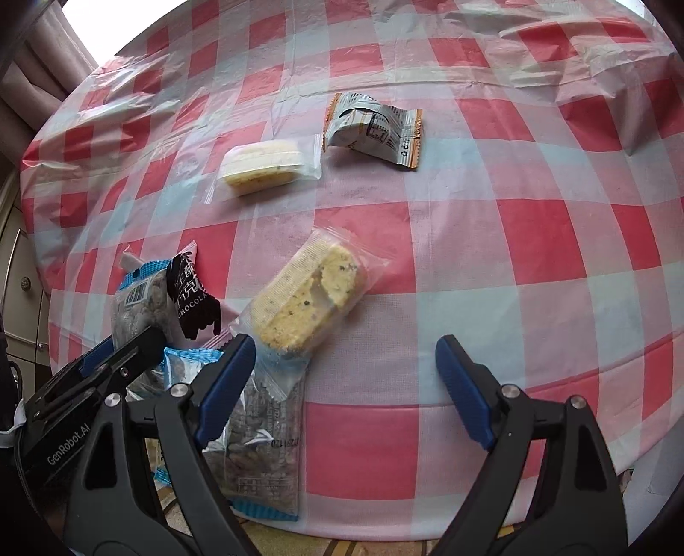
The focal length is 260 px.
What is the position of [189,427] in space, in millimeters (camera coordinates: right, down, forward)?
(-45, 46, 55)

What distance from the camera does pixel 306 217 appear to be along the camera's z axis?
0.159 meters

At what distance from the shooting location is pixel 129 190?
23.2 cm

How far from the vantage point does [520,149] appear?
0.149m

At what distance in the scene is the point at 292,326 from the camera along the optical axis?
11.7 cm

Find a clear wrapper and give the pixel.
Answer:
(308,299)

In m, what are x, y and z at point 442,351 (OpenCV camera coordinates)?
(0.042, 0.038, 0.107)

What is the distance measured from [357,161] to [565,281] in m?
0.154

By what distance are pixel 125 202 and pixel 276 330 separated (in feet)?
0.914

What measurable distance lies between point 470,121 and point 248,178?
172mm

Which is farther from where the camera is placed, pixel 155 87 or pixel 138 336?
pixel 155 87

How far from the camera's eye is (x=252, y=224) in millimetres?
166

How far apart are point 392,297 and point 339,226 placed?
5.2cm

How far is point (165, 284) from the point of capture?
0.465 ft

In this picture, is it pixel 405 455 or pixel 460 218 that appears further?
pixel 460 218

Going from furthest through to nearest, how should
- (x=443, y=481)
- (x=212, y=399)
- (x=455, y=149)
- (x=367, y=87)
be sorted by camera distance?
1. (x=367, y=87)
2. (x=455, y=149)
3. (x=443, y=481)
4. (x=212, y=399)

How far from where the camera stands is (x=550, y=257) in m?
0.120

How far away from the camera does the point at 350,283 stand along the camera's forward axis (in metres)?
0.120
